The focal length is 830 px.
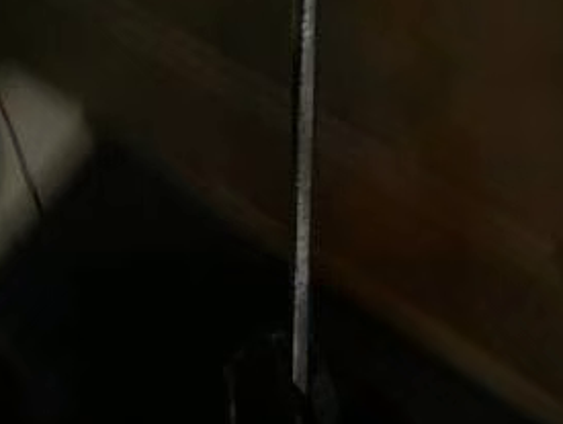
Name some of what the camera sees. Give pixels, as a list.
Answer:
- shaft (308,70)

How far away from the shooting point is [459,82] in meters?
0.38

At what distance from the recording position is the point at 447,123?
412mm

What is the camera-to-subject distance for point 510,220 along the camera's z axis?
1.480 ft

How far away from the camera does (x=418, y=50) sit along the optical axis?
1.243 ft

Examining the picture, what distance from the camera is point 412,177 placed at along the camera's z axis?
47.6 centimetres
